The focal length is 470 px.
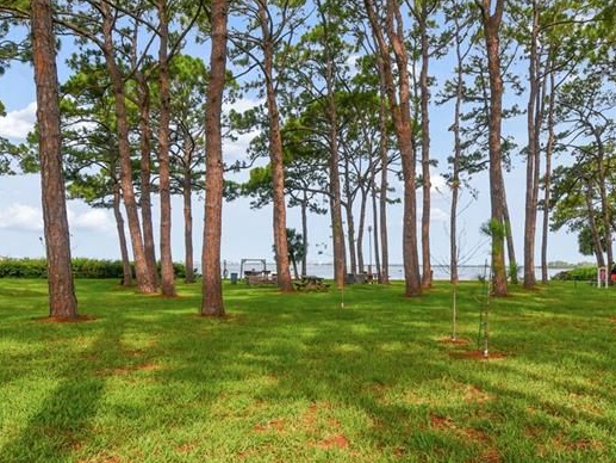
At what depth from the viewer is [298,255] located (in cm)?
3595

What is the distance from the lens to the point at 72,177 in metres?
26.9

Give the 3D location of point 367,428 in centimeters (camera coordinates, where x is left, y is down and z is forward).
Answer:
(-45, 145, 328)

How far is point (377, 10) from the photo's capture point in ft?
63.7

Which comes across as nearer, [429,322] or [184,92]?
[429,322]

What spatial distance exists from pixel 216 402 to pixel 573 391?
322cm

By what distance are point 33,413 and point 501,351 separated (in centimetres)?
512

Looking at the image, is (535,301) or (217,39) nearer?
(217,39)

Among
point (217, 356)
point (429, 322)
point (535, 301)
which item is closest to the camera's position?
point (217, 356)

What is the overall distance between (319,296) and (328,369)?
414 inches

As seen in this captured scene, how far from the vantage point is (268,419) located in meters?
3.55

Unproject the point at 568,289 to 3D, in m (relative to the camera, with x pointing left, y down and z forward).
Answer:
(-11.78, 2.67, 19.80)

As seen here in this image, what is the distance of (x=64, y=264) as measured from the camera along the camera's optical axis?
9.30 metres

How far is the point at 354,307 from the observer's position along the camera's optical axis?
11.7m

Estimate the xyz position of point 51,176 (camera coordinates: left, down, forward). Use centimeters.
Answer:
(454, -92, 916)

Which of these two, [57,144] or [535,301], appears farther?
[535,301]

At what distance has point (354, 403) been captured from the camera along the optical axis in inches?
152

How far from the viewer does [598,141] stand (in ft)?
79.4

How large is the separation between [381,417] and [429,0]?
64.4 feet

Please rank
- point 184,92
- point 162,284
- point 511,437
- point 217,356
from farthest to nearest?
1. point 184,92
2. point 162,284
3. point 217,356
4. point 511,437

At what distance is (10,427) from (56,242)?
6249mm

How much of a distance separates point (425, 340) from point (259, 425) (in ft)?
13.0

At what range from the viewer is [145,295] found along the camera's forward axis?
1620cm
